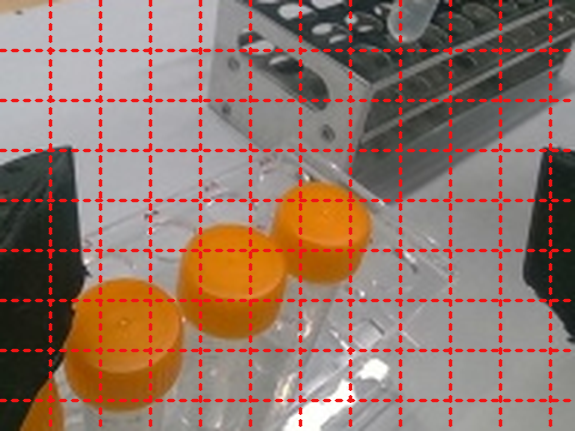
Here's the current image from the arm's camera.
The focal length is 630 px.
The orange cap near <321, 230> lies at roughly 0.132 meters from the camera.
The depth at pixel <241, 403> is 0.158 meters.
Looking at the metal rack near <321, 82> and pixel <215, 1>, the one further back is pixel <215, 1>.
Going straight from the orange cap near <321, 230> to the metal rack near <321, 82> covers 0.185 meters.
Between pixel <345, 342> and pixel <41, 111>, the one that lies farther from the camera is pixel <41, 111>.
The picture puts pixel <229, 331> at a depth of 0.119 meters.
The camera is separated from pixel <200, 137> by 0.343 meters.
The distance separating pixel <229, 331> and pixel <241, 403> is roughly 0.046 meters.
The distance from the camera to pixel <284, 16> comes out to 0.306 meters.
